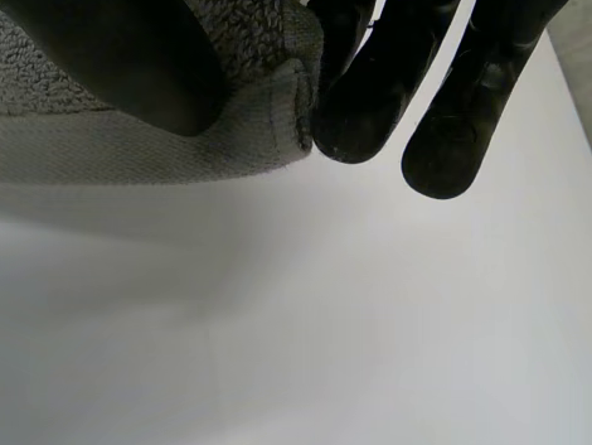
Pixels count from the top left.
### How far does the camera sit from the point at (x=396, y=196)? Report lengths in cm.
Roughly 33.2 centimetres.

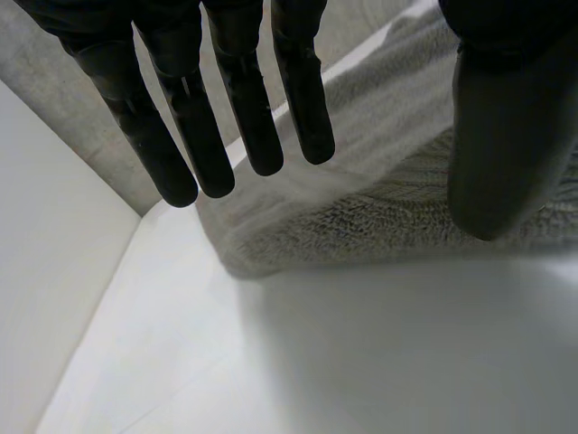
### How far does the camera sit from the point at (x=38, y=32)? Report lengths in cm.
Roughly 54.3 centimetres.

